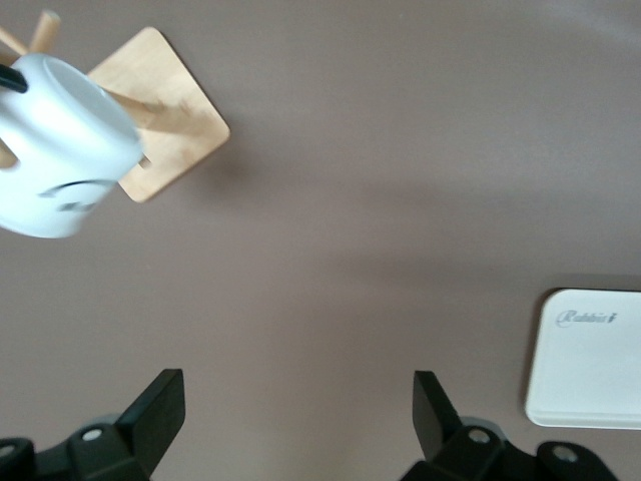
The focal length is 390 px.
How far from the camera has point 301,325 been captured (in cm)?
56.3

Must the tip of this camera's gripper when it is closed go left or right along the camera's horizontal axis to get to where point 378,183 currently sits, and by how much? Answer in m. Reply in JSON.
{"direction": "right", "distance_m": 0.084}

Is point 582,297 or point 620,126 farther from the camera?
point 582,297

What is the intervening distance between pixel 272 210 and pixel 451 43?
31.6cm

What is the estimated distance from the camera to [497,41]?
494 millimetres

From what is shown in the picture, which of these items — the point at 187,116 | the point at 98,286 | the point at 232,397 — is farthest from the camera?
the point at 232,397

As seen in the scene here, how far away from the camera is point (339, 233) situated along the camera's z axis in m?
0.539

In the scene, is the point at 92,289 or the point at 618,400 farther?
the point at 618,400

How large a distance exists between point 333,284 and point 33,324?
1.425 ft

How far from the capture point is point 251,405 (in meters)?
0.587

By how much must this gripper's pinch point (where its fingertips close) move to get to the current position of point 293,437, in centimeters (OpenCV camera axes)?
(-3.6, 23.6, 43.5)

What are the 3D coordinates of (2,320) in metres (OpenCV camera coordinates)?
(-0.459, 0.108, 0.551)

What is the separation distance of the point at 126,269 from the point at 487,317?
20.54 inches

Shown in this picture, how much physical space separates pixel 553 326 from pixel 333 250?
34.6 cm

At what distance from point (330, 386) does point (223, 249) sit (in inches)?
10.17

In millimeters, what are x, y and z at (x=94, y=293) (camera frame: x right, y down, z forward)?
(-325, 69, 546)

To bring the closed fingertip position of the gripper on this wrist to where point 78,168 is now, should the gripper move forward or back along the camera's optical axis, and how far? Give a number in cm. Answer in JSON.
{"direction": "forward", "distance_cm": 7.7}

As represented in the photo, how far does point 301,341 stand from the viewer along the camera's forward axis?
0.568m

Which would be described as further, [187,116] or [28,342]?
[28,342]

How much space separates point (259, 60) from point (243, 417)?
0.509 m

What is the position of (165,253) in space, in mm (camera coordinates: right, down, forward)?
(-220, 11, 538)

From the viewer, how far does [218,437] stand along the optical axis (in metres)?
0.596

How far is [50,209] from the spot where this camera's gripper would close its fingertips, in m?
0.205

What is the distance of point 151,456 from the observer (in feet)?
0.403

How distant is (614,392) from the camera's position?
594 mm

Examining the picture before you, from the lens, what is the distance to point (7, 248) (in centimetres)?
53.0

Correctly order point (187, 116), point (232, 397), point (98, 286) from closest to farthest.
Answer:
point (187, 116) < point (98, 286) < point (232, 397)
